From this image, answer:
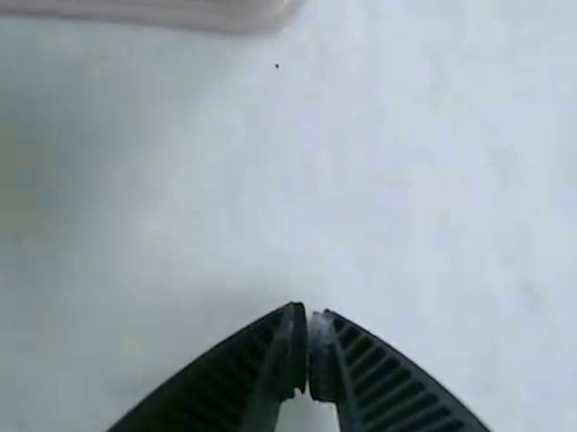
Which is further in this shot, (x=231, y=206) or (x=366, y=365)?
(x=231, y=206)

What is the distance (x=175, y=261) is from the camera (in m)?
0.15

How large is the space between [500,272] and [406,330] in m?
0.03

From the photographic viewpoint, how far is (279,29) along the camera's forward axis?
0.16 meters

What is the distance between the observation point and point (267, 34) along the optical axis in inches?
6.29

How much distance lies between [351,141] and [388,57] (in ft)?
0.08

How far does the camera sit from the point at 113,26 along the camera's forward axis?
0.540 ft

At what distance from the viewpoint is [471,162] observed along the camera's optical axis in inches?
5.91

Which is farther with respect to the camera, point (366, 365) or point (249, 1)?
point (249, 1)

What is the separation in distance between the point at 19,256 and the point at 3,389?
0.112 ft

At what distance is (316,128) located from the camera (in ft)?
0.51

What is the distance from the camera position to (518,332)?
0.14 m

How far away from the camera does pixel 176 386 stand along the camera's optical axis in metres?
0.10

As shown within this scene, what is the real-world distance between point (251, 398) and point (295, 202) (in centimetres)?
6.3

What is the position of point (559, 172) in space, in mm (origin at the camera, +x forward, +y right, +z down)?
(147, 68, -11)

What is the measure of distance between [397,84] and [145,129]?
0.07 meters

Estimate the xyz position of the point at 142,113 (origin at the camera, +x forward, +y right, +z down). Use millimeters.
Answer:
(161, -38, -27)

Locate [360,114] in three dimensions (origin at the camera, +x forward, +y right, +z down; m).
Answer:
(0.154, 0.019, -0.026)

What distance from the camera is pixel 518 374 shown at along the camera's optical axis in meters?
0.14
